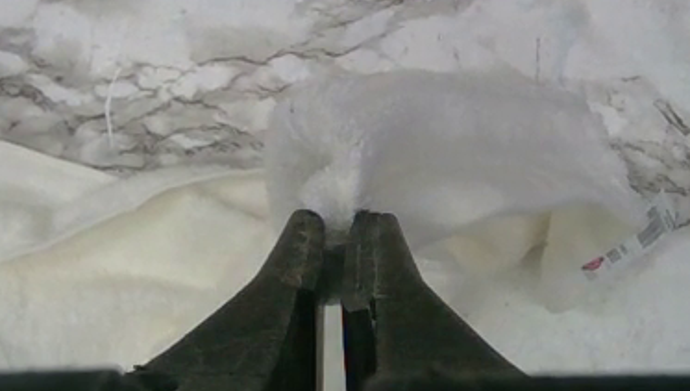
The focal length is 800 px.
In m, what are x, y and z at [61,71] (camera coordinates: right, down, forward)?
(-0.152, -0.067, 0.435)

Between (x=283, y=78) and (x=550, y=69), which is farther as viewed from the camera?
(x=283, y=78)

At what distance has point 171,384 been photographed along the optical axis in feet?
0.244

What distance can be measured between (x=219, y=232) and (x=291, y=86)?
0.083 meters

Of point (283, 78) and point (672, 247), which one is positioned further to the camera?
point (283, 78)

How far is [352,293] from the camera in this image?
104 mm

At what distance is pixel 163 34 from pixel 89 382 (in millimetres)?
406

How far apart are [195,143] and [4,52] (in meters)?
0.123

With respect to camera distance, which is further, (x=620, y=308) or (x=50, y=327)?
(x=50, y=327)

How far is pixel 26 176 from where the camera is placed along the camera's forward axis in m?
0.439

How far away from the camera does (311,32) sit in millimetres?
402

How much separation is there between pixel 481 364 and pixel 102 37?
39.0 centimetres

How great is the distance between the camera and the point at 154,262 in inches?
16.70

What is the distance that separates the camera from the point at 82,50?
431 mm

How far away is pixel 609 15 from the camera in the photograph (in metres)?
0.369

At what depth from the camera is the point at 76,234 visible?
0.431 meters

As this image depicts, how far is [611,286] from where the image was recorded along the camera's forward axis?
1.222ft

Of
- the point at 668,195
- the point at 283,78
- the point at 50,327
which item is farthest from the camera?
the point at 50,327

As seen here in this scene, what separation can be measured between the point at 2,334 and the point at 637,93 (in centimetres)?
34.8

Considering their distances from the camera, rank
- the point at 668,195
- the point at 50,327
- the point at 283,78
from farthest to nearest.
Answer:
the point at 50,327 → the point at 283,78 → the point at 668,195

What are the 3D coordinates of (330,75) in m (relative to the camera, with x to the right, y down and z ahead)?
(-0.007, -0.061, 0.399)

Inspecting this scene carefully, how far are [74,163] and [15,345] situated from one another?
10.1 cm

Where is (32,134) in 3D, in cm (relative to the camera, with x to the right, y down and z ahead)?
(-16.8, -3.4, 43.9)
